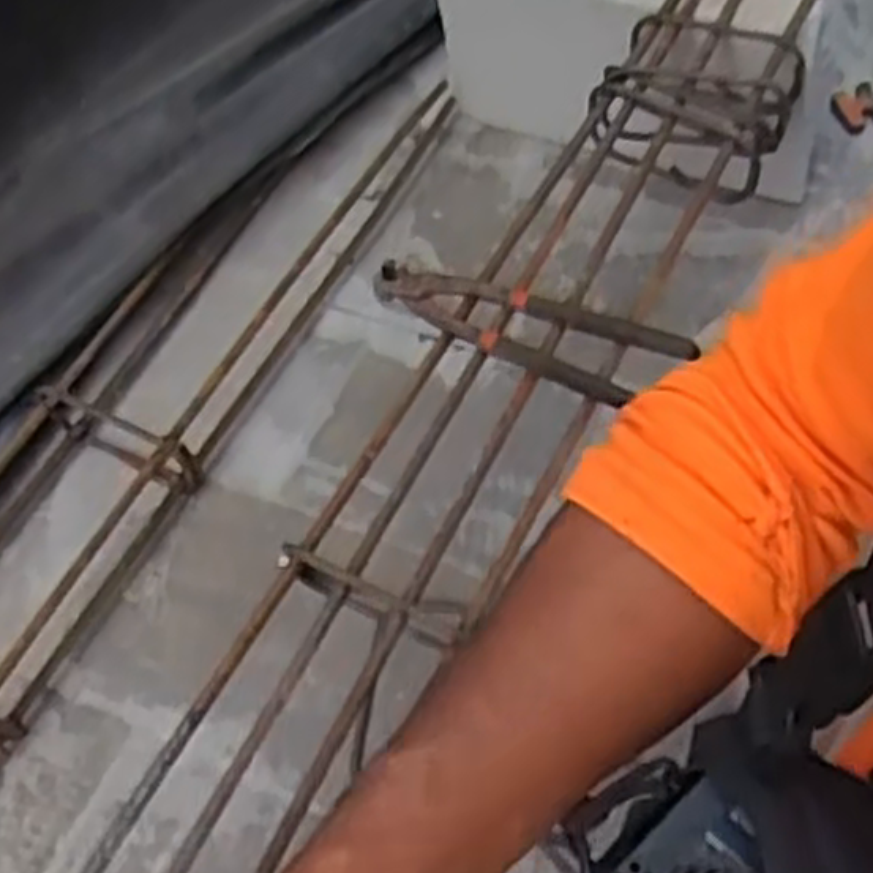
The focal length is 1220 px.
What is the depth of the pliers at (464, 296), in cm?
80.6
